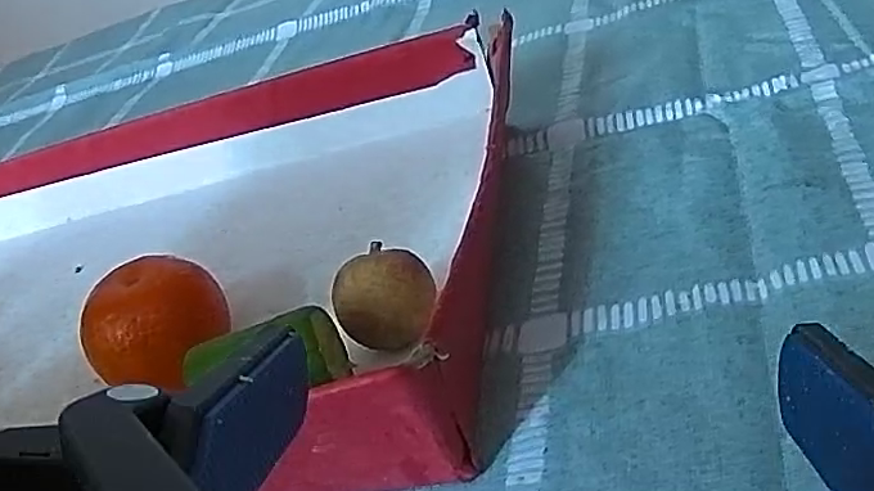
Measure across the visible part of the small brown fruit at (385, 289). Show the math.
Physical size ≈ 2.6 cm
Opposite edges: (366, 346), (399, 248)
Size in pixels = √((399 − 366)² + (346 − 248)²) = 103 px
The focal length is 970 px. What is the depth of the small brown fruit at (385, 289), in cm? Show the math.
Depth = focal length × physical size ÷ size in pixels = 970 × 2.6 ÷ 103 = 24.5 cm
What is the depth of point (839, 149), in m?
0.269
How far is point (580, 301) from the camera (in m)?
0.243
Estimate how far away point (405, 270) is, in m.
0.239
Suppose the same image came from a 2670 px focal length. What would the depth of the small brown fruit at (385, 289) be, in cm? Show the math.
Depth = focal length × physical size ÷ size in pixels = 2670 × 2.6 ÷ 103 = 67.4 cm
